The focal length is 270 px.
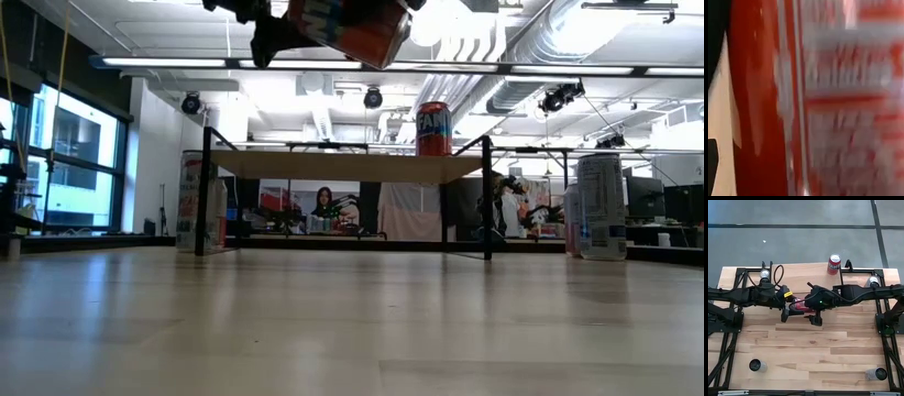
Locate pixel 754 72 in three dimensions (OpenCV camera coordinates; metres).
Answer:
(-0.012, -0.006, 0.061)

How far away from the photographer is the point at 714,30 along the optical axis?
74mm

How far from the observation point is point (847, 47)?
53 mm

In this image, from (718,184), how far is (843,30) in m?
0.315

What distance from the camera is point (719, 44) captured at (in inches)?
2.97

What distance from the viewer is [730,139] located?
1.131 feet

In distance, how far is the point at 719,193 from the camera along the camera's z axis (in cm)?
31.6

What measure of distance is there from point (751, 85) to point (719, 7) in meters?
0.025

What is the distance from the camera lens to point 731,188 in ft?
1.055

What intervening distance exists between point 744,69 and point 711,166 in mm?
51

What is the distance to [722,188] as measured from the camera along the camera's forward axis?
31.9 centimetres

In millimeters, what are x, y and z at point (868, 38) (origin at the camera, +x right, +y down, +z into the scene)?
(12, -12, 53)

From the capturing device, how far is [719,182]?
0.322 meters

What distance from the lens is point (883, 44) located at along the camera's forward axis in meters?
0.054

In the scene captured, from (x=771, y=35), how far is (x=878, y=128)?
1.16 inches

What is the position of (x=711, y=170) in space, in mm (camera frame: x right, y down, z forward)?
(-35, 27, 97)
